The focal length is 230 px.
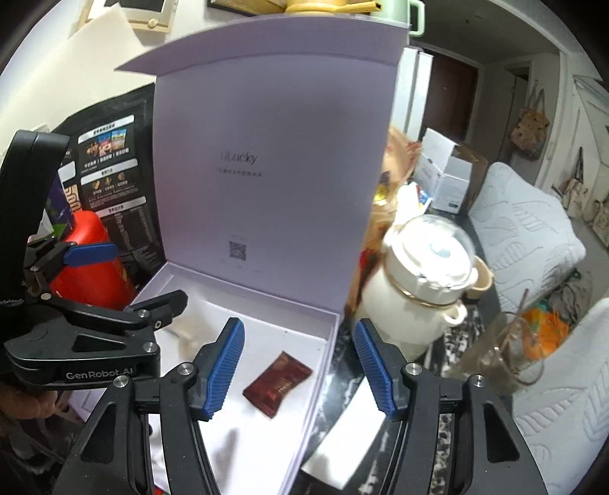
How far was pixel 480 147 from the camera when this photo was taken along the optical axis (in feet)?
6.939

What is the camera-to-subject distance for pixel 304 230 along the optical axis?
19.0 centimetres

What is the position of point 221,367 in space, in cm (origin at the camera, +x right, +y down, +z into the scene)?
(-2.8, 3.9, 7.6)

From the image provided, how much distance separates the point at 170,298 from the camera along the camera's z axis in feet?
0.428

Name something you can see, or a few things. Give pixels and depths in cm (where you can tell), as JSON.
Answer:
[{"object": "small dark red-brown packet", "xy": [278, 381], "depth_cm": 21.6}, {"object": "cream lidded pot", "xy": [423, 282], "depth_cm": 15.2}, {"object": "glass jar", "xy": [491, 354]}]

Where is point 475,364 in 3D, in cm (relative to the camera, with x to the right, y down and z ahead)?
(17.8, 10.6, 17.0)

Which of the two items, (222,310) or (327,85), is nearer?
(327,85)

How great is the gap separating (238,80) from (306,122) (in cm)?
6.6

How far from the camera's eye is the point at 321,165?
15.8 centimetres

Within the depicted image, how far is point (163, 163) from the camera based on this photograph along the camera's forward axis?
192mm

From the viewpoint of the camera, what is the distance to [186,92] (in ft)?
0.486

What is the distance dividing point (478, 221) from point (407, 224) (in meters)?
0.528

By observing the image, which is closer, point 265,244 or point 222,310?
point 265,244

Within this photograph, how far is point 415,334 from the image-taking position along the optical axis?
6.92 inches

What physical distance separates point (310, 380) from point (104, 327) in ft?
0.654

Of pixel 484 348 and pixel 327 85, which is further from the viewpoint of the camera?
pixel 484 348

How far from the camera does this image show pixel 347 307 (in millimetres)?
247

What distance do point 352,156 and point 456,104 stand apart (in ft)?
11.986
